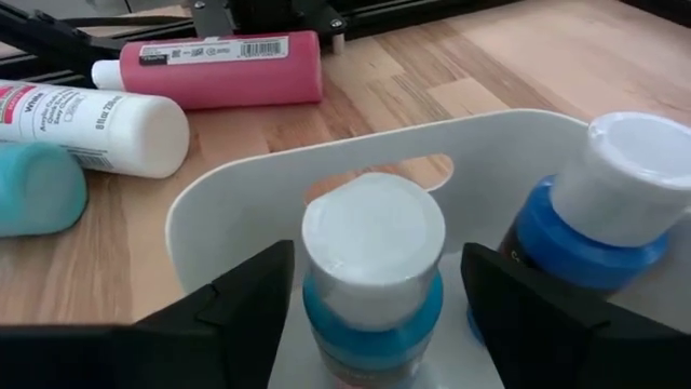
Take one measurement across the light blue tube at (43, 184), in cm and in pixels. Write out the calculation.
True size ≈ 4.8 cm
Edge pixels: (43, 143), (43, 233)
Size in pixels = 233 − 143 = 90 px
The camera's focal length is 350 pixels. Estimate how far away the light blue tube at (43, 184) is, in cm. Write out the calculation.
Distance = focal length × true size / size in pixels = 350 × 4.8 / 90 = 18.7 cm
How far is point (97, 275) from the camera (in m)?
0.18
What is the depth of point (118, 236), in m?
0.20
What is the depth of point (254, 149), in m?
0.24
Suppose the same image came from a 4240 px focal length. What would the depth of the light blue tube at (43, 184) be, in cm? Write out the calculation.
Distance = focal length × true size / size in pixels = 4240 × 4.8 / 90 = 226.1 cm
